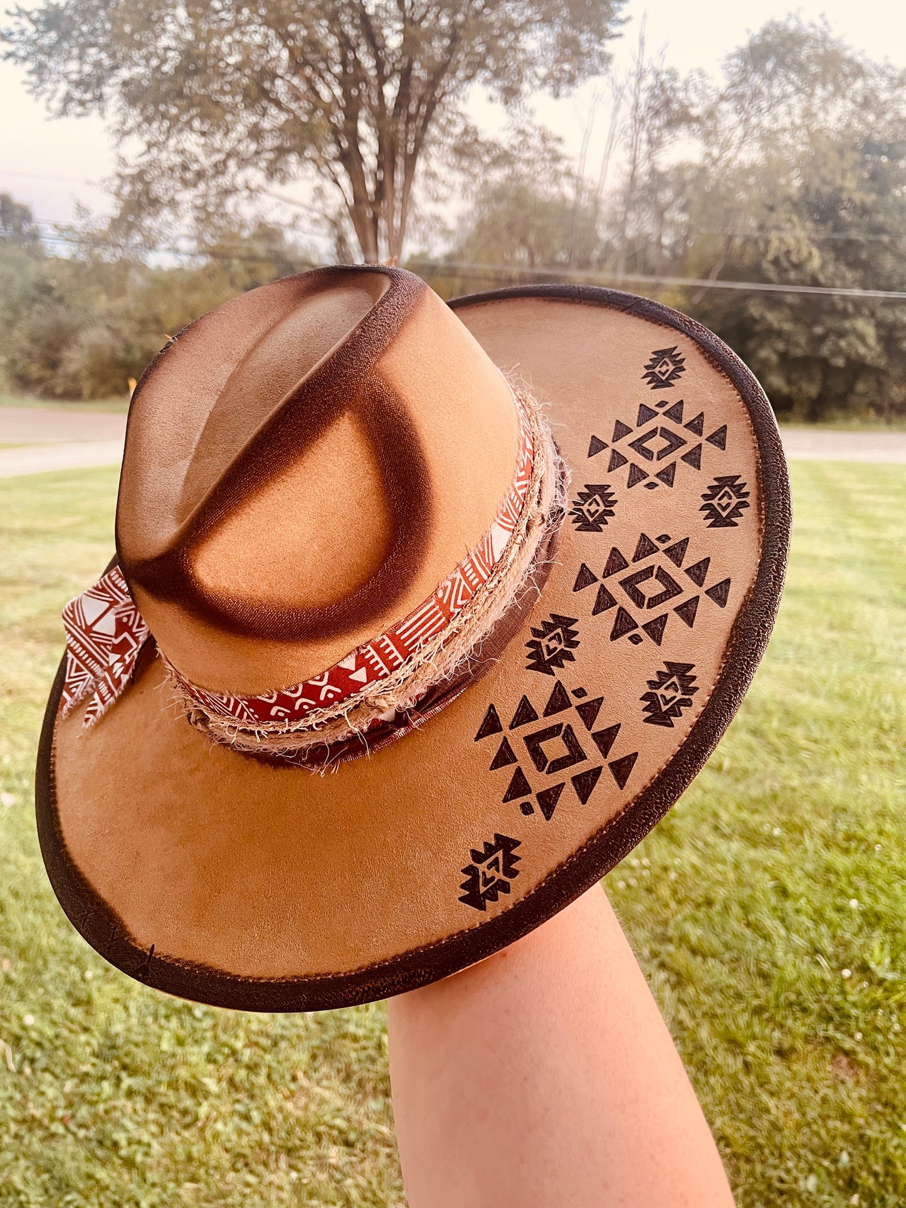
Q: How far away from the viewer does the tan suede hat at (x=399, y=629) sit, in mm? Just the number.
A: 351
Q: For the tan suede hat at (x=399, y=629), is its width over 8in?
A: Yes.
